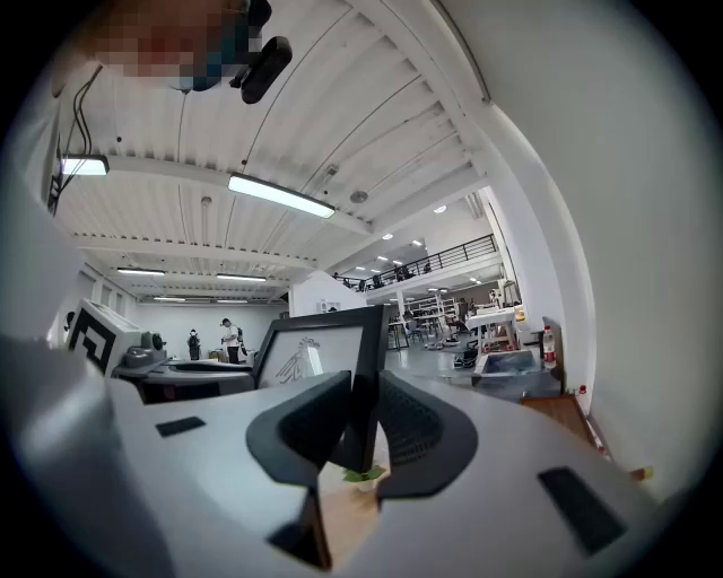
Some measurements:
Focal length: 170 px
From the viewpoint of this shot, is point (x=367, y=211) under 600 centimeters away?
Yes.
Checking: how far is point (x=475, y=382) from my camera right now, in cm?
Roughly 83.3 centimeters from the viewpoint.
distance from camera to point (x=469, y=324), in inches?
Close to 80.1 inches.
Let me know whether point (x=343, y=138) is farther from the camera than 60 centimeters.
Yes.
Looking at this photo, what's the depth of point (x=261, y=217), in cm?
Maybe 229.2 centimeters.
